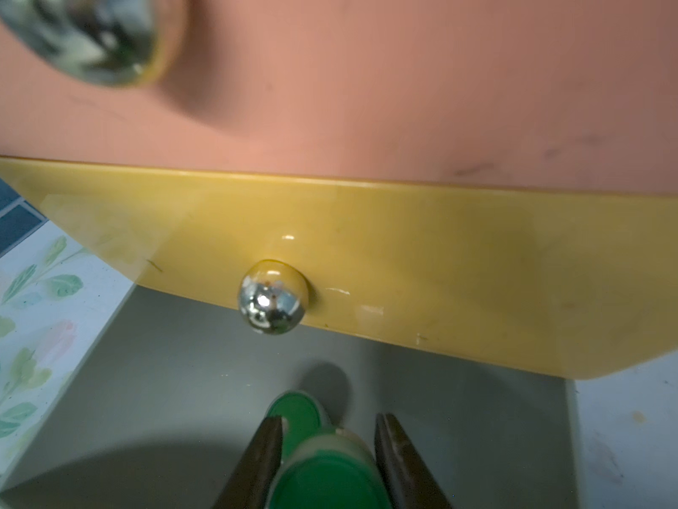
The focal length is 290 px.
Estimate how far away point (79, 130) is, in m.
0.066
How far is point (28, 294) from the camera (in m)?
0.319
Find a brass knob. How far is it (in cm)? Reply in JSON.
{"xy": [273, 292], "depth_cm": 8.7}
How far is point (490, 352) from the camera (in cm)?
9.9
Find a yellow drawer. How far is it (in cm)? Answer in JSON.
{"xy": [567, 285], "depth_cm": 6.2}
